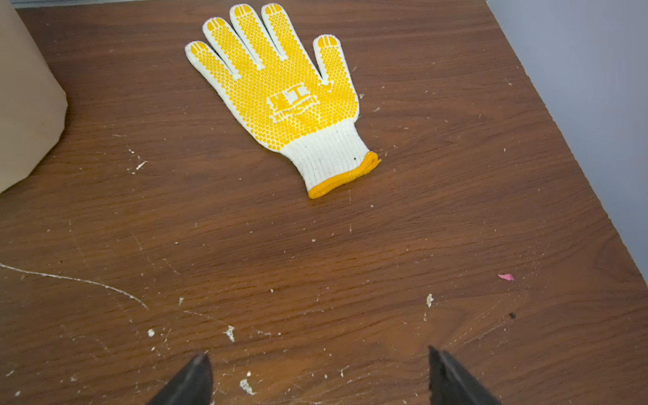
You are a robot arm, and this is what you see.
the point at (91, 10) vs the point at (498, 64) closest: the point at (91, 10)
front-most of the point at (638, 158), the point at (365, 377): the point at (365, 377)
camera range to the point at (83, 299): 20 cm
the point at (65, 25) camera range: 29 cm
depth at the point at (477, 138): 32 cm
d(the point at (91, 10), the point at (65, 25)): 3 cm
